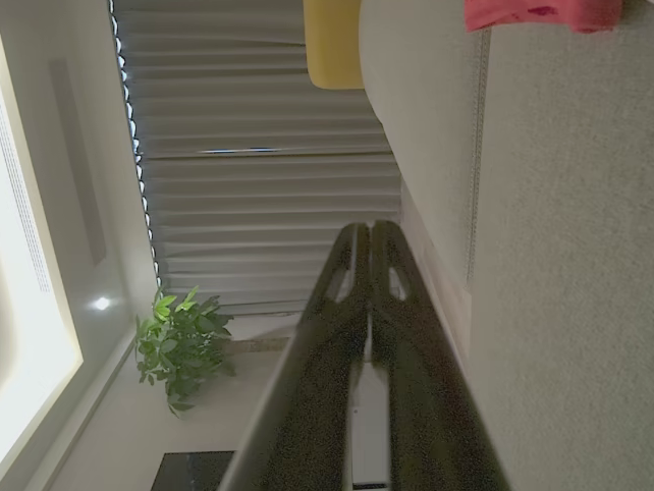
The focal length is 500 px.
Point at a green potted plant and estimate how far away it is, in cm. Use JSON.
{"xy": [181, 338], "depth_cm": 344.1}
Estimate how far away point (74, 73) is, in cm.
360.7
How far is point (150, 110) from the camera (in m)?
3.803
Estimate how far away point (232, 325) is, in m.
4.203
